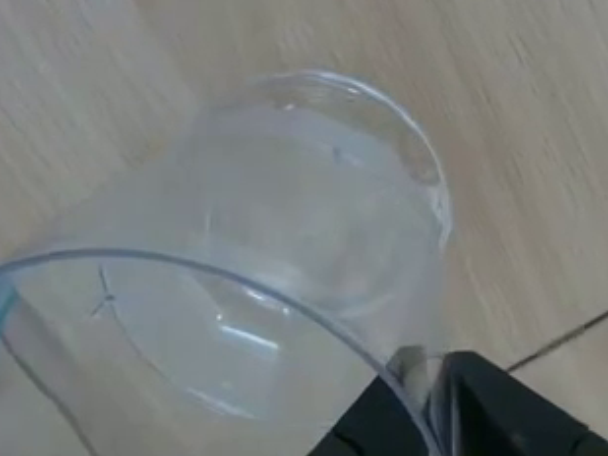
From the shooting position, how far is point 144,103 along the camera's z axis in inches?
6.77

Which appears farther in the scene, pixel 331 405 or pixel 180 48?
pixel 331 405

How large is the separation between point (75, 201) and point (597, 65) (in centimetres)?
14.2

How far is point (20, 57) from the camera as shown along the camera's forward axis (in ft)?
0.561

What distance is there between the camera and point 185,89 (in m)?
0.171

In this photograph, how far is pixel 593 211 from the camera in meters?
0.171

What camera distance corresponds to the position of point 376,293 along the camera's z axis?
17.8 centimetres

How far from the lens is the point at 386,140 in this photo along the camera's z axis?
0.171 metres

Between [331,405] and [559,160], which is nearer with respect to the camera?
[559,160]

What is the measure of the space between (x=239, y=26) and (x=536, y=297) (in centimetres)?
10.9

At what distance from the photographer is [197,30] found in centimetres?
16.7

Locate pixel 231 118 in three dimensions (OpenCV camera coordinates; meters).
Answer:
(-0.018, -0.028, 0.173)

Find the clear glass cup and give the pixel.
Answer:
[219, 289]

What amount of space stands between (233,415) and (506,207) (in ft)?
0.351

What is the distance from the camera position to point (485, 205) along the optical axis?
0.173 m

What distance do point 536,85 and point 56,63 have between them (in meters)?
0.122

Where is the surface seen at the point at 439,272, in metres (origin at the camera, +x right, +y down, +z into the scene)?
(0.039, 0.013, 0.177)

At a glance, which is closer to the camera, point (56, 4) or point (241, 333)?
point (56, 4)
